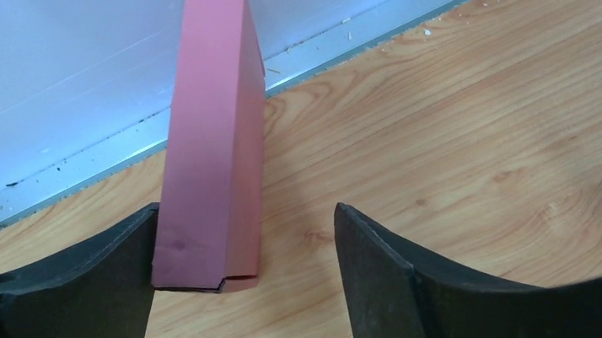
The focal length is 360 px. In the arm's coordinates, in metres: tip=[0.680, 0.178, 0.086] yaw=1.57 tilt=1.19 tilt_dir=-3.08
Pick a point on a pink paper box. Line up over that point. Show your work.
Pink paper box: pixel (205, 261)
Where the gripper would land: (235, 214)
Gap right in the picture ≈ -0.005 m
Gap up in the picture ≈ -0.021 m
Picture right, in the arm's axes = (cos(yaw), sin(yaw)) = (cos(1.57), sin(1.57)) = (0.001, 1.000)
Picture up, in the arm's axes = (-sin(yaw), cos(yaw)) = (-1.000, 0.001)
Move = gap right × picture right + gap up × picture up = -0.005 × (0.001, 1.000) + (-0.021) × (-1.000, 0.001) = (0.021, -0.005) m
New position = tip + move = (0.680, 0.178) + (0.021, -0.005) = (0.701, 0.173) m
Length of the move = √(0.021² + (-0.005)²) = 0.022 m
Lined up already (within 0.02 m)? 0.022 ≥ 0.02, so no
